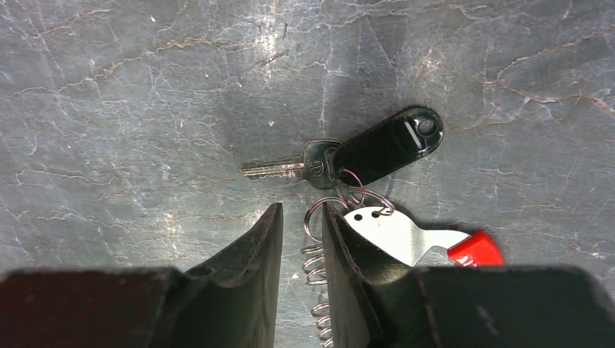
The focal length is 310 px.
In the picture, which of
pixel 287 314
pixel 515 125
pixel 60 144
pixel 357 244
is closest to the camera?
pixel 357 244

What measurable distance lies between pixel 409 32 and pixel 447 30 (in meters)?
0.01

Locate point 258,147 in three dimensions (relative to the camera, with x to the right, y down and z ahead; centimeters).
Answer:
(-2.2, -1.3, 14.6)

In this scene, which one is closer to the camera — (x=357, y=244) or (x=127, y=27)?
(x=357, y=244)

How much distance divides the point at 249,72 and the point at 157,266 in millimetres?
149

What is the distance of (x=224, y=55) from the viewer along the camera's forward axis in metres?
0.13

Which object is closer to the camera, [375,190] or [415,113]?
[415,113]

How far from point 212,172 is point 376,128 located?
84mm

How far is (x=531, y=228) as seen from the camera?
5.57 inches

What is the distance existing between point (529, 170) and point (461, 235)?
4.0 centimetres

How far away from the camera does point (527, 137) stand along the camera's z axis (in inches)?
4.80

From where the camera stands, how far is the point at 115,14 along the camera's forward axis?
12.7cm

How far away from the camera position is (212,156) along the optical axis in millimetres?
154

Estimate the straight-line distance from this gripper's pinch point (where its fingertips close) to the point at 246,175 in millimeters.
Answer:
33

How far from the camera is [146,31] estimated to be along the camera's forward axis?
0.13 meters

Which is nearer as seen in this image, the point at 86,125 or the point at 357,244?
the point at 357,244

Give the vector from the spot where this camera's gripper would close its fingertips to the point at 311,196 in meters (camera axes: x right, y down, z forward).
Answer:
(0.005, -0.007, 0.006)

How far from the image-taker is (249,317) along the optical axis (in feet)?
0.22

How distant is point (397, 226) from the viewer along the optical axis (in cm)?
15.1

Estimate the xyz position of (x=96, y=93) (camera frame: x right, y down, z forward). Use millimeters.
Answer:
(-100, -39, 148)

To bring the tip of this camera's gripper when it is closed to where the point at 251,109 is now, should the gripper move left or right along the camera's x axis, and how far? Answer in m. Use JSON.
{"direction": "left", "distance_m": 0.022}

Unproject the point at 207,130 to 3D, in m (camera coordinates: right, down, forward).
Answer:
(-0.047, -0.021, 0.147)

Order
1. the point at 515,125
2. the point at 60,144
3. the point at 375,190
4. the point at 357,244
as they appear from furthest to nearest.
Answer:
the point at 60,144 → the point at 375,190 → the point at 515,125 → the point at 357,244

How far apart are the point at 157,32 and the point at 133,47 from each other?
0.048 ft

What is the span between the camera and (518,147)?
0.12 metres

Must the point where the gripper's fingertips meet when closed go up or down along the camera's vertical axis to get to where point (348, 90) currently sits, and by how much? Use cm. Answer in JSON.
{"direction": "up", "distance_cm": 5.1}

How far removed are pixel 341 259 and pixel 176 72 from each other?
107 mm
